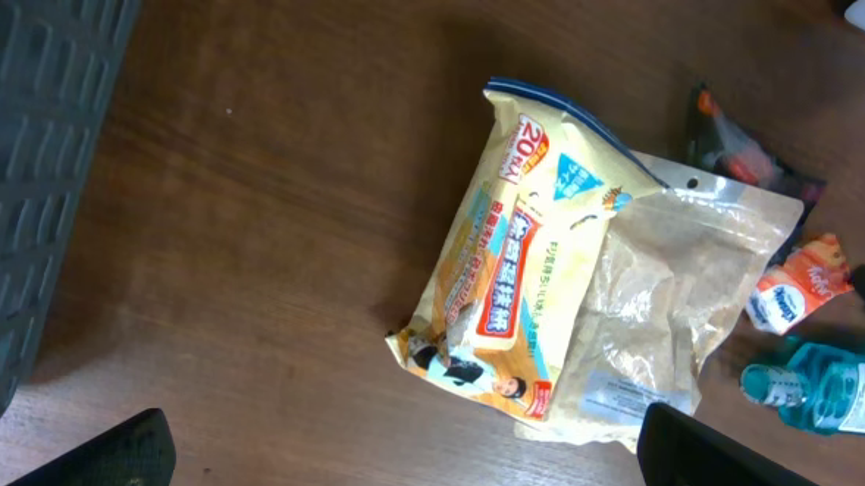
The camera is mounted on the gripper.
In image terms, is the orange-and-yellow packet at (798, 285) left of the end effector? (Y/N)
N
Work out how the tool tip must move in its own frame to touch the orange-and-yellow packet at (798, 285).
285 millimeters right, 94 millimeters down and 235 millimeters forward
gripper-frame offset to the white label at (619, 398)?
154 millimeters right, 170 millimeters down and 201 millimeters forward
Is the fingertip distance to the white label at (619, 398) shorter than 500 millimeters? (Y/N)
Y
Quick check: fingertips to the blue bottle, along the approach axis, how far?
206 millimeters
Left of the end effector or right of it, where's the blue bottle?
right
